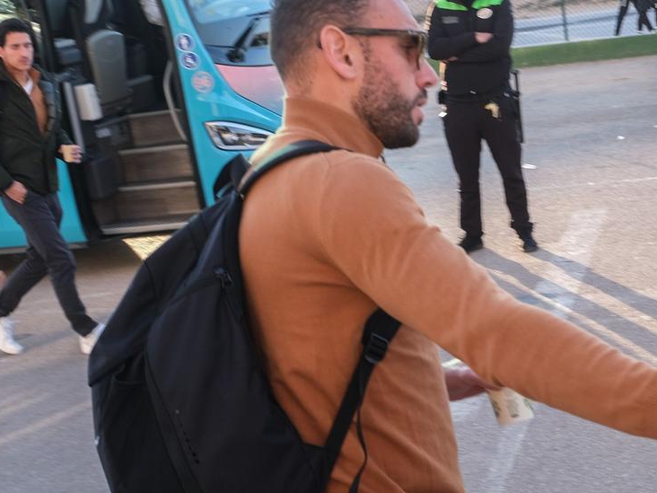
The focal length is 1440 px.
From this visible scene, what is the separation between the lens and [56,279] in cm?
923

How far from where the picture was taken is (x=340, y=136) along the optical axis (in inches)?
103

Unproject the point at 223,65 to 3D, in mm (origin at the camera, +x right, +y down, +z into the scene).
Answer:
(-754, -1324, 10977)

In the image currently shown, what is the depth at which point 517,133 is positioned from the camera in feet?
34.0

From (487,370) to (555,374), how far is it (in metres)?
0.11

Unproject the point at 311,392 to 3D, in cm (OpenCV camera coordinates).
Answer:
(-3, 25, 248)

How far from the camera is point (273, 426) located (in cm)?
243

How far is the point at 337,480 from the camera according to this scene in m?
2.50

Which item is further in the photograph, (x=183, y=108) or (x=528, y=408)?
(x=183, y=108)

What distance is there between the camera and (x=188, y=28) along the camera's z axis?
10924 mm

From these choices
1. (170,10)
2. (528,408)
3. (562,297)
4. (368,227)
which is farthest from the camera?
(170,10)

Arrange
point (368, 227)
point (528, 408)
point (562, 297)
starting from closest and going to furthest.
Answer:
point (368, 227), point (528, 408), point (562, 297)

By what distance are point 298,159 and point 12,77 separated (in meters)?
6.94

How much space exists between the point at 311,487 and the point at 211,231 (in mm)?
483

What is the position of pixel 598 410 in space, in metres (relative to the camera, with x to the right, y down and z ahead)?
(0.42, 0.26, 2.22)

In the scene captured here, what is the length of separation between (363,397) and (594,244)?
26.3 ft

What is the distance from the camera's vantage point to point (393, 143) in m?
2.74

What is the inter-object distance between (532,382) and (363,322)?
360 millimetres

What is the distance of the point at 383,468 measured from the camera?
2.51 metres

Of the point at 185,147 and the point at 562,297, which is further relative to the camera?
the point at 185,147

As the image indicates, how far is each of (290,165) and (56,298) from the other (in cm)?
854

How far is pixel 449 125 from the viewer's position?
33.7ft
